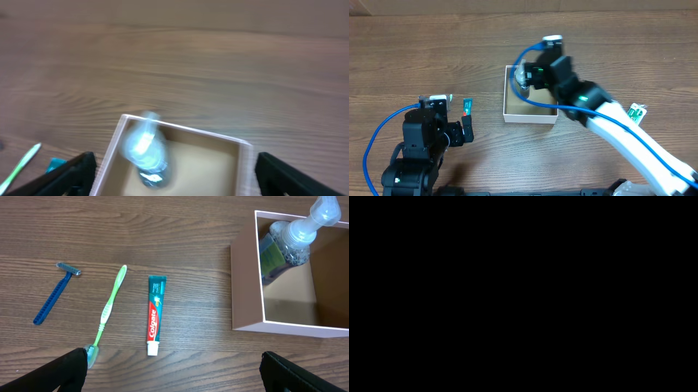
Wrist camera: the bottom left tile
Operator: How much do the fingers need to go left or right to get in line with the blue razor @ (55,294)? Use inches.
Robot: About 8.4 in left, I think.
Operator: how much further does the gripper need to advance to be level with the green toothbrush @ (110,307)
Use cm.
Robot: Approximately 20.1 cm.
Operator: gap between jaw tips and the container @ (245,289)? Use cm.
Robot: My estimate: 23.3 cm.
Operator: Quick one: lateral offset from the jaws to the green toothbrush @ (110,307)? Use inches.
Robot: Roughly 4.5 in left.
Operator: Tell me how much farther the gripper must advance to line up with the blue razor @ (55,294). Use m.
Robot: Around 0.211 m to go.
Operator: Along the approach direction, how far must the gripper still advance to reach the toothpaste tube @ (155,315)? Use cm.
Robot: Something like 18.9 cm.
